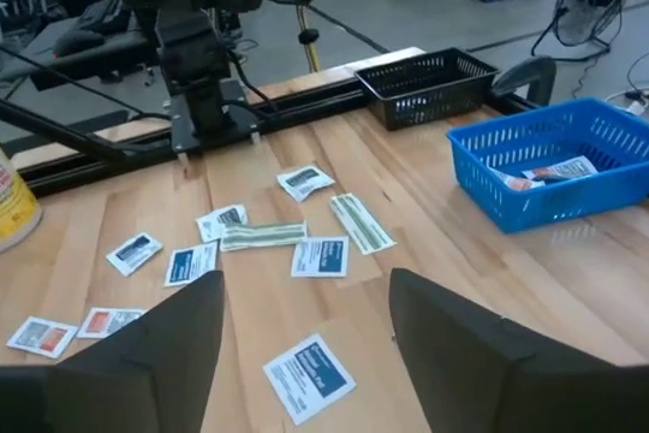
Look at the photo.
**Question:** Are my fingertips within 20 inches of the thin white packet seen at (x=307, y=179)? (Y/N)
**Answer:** Y

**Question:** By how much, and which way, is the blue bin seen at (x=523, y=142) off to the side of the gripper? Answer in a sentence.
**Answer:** That's 9.7 inches right.

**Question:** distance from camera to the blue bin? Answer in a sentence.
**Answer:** Its depth is about 15.6 inches.

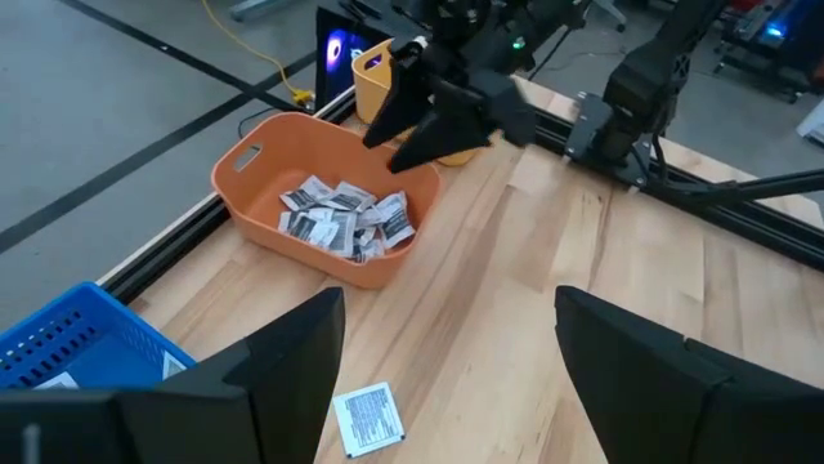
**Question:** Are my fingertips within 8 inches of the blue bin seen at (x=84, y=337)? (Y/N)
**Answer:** N

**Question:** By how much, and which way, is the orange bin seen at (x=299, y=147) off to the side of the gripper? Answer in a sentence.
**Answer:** That's 5.8 inches left.

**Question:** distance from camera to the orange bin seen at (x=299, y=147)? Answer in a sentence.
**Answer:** Its depth is about 19.1 inches.

